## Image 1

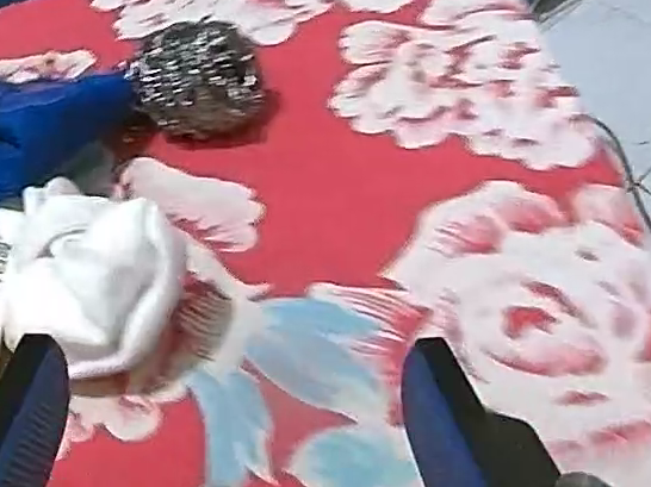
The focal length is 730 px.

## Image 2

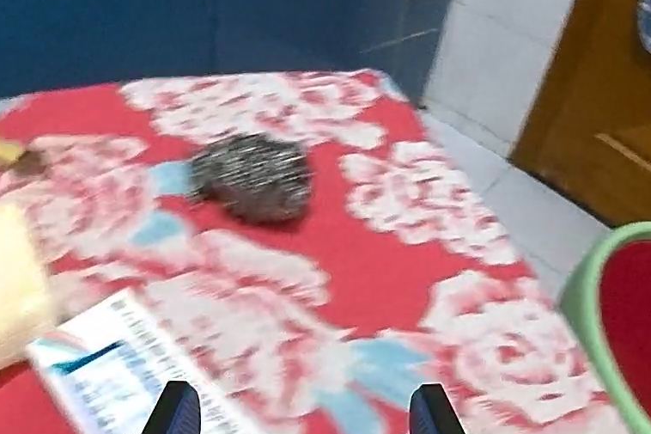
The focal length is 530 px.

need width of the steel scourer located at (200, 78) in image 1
1.9 inches.

